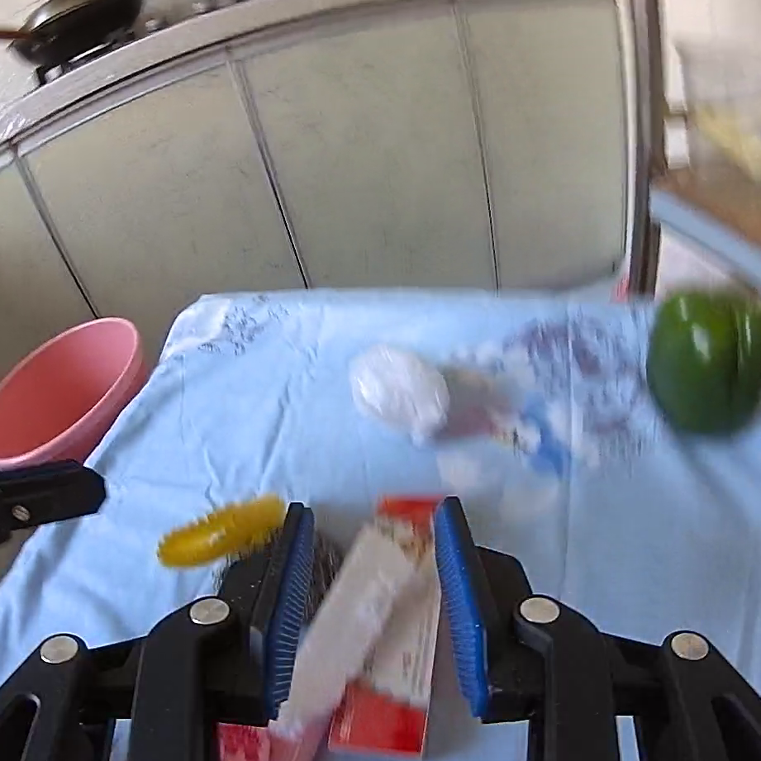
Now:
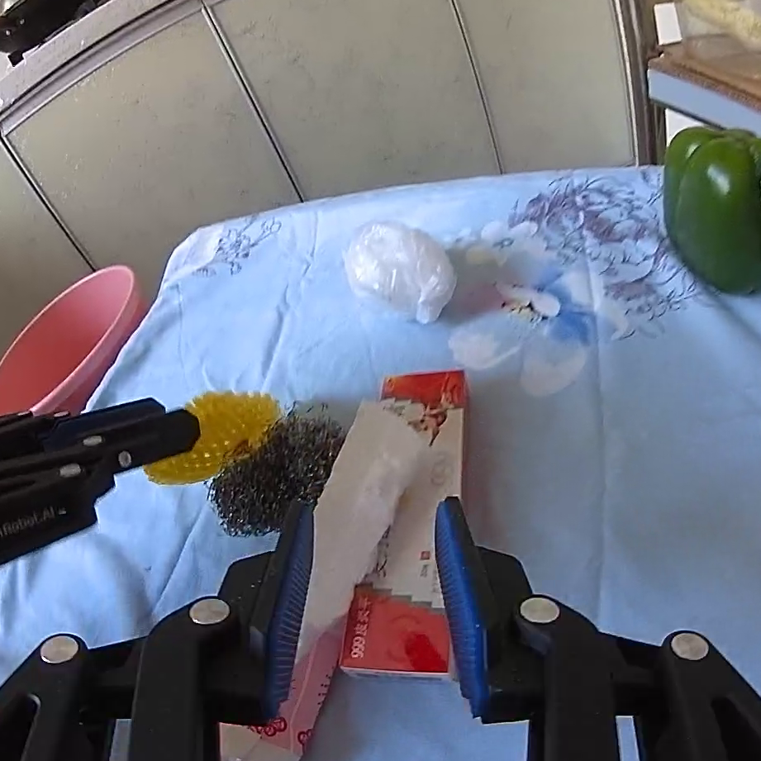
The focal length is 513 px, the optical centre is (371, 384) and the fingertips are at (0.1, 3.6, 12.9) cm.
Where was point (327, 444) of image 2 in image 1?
[326, 557]
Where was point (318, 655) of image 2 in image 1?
[310, 734]
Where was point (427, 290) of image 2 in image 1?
[425, 416]
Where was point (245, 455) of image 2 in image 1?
[248, 551]
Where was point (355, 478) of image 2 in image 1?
[353, 593]
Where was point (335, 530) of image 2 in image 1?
[332, 633]
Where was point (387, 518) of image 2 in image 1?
[377, 629]
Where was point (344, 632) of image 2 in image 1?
[331, 718]
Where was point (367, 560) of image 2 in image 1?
[357, 660]
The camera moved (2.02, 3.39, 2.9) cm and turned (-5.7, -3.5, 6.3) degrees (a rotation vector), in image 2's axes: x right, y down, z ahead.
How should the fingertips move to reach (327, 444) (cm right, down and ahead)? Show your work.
Match in image 1: (326, 557)
Lens distortion: too large to triangulate
Depth: about 21.7 cm
Right of the camera = (x - centre x) * depth / focal length = (327 - 371) * 21.7 / 513 = -1.9 cm
Down from the camera = (y - centre y) * depth / focal length = (444 - 384) * 21.7 / 513 = 2.5 cm
From the fingertips = (right, down, depth) - fingertips = (-1.9, 2.5, 21.7) - (0.1, 3.6, 12.9) = (-2.0, -1.1, 8.8) cm
Between the fingers? no
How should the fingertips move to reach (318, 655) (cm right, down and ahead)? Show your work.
Match in image 1: (310, 734)
Lens distortion: significant, but it mostly cancels in the depth
Without the rotation = (310, 734) rotated by (5.7, 3.5, -6.3) degrees = (378, 665)
Parallax in x = 378 - 318 = 60 px
Pixels from centre = 378 - 371 = 7 px
Depth = (focal length * move right - pixels from centre * move ahead) / parallax = (513 * 2.02 - 7 * 2.9) / 60 = (1036.26 - 20.3) / 60 = 1015.96 / 60 = 16.9 cm
Right of the camera: about -2.0 cm
Down from the camera: about 9.9 cm
From the fingertips = (right, down, depth) - fingertips = (-2.0, 9.9, 16.9) - (0.1, 3.6, 12.9) = (-2.1, 6.3, 4.0) cm
Between the fingers? no
